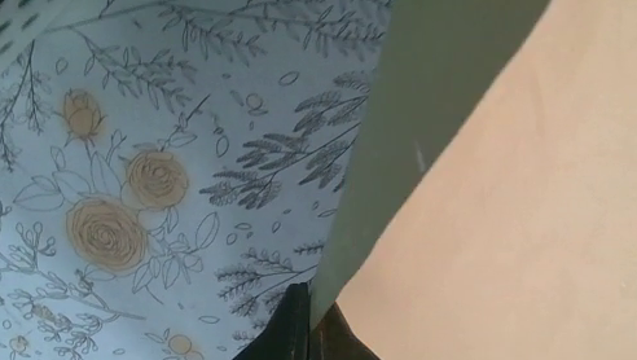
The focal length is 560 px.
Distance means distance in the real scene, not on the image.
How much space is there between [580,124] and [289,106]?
0.347 feet

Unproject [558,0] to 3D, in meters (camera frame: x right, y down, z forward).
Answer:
(0.078, -0.058, 0.184)

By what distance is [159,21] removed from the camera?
21.1 centimetres

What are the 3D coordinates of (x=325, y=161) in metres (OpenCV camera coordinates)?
(0.003, -0.007, 0.221)

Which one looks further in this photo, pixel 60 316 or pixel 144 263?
pixel 60 316

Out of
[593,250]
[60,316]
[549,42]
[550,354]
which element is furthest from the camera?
[60,316]

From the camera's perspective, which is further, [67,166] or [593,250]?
[67,166]

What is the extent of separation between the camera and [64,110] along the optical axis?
23.2 centimetres

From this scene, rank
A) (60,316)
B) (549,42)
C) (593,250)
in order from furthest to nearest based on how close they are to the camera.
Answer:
(60,316)
(593,250)
(549,42)

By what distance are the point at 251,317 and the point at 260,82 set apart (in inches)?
4.37

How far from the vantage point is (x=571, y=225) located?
21.3 centimetres

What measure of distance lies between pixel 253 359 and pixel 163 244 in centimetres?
17.0

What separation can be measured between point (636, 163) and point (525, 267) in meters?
0.056

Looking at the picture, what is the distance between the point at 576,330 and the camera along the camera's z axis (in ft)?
0.756

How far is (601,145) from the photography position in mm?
199

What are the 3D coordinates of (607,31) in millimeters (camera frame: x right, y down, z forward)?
(95, -48, 185)

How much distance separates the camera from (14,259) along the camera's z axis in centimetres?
26.7

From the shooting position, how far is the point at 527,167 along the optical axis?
20.6 cm

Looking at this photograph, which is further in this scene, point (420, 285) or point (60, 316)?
point (60, 316)

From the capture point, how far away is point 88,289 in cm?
26.7

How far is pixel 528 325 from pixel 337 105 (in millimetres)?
124

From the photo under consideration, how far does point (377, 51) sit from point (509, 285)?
10.9 cm

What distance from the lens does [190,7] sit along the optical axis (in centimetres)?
20.7
